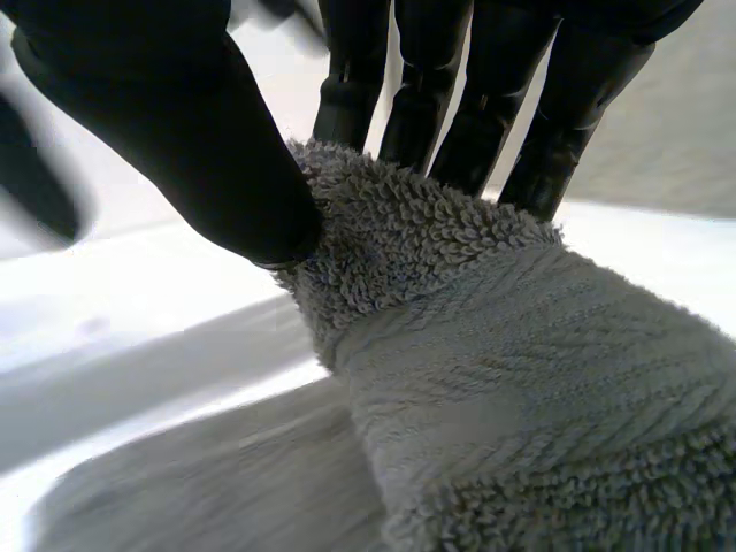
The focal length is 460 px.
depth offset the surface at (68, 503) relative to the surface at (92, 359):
-105 mm
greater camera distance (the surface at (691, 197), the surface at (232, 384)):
The surface at (691, 197)
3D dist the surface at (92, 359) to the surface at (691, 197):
610 mm
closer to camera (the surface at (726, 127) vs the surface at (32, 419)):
The surface at (32, 419)
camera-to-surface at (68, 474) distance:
199 mm
